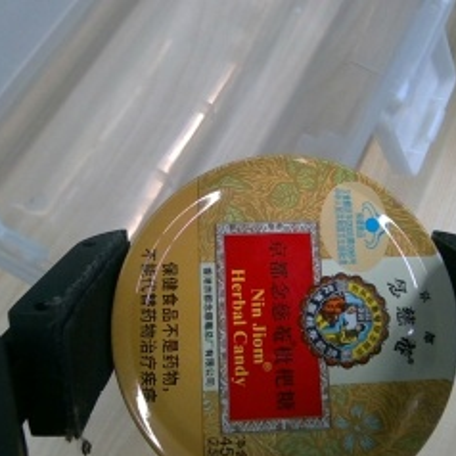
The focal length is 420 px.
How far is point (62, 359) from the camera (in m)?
0.07
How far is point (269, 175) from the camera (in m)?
0.08
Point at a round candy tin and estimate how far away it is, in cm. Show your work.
Position in the image: (284, 322)
Opposite edges: (115, 308), (455, 308)
Apparent size = 455 - 115 = 340 px
Actual size ~ 6.2 cm
Depth = focal length * actual size / apparent size = 420 * 6.2 / 340 = 7.7 cm
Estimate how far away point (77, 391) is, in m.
0.07
